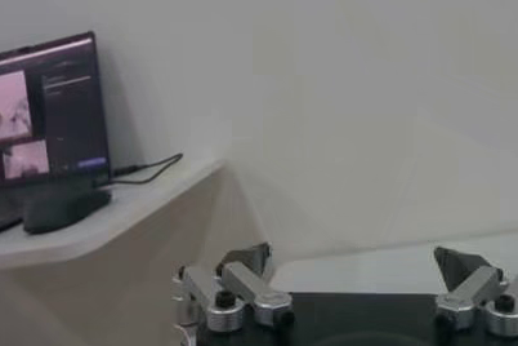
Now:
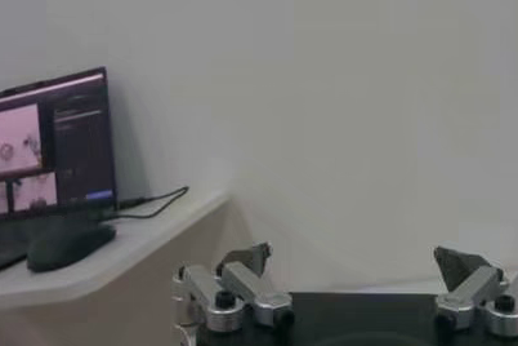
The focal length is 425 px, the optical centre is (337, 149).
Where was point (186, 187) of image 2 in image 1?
[179, 154]
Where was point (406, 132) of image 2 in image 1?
[401, 96]
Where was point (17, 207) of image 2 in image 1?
[8, 175]
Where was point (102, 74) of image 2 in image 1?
[91, 38]
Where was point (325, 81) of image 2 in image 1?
[319, 45]
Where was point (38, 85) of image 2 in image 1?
[23, 51]
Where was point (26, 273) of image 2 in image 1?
[23, 234]
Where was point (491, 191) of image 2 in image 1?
[485, 155]
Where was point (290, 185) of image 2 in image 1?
[285, 150]
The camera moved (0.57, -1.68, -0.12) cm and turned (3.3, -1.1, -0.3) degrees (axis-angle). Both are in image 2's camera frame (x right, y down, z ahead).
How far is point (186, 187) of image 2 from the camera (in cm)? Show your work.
In image 1: (179, 154)
Lens distortion: small
With the camera's turn undone = (179, 154) rotated by (-3.3, 1.1, 0.3) degrees = (188, 178)
Disparity in y = 178 − 187 = -9 px, too small to triangulate
Depth ≈ 75.4 cm
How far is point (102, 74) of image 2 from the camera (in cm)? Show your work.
In image 1: (91, 38)
Lens distortion: small
With the camera's turn undone = (91, 38) rotated by (-3.3, 1.1, 0.3) degrees = (105, 64)
Disparity in y = 64 − 74 = -10 px
Pixels from centre = 64 − 149 = -85 px
Depth = (focal length × move down − pixels from centre × move ahead) ÷ disparity = (425 × (-1.68) − (-85) × (-0.12)) ÷ (-10) = (-714 − 10.2) ÷ (-10) = -724.2 ÷ (-10) = 72.4 cm
